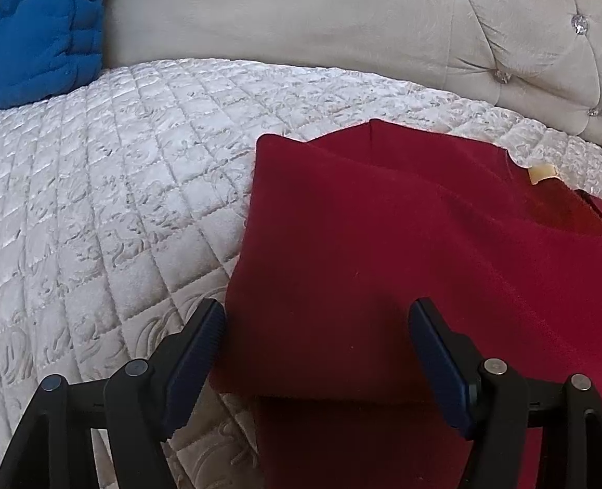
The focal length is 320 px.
the surface at [390, 159] range from camera (centimeters): 18
the dark red sweater at pixel [422, 255] range from camera (centimeters): 14
the quilted bedspread at pixel [59, 203] range from camera (centimeters): 19
the tufted beige headboard at pixel [370, 0] range from camera (centimeters): 26
the surface at [415, 476] range from camera (centimeters): 9
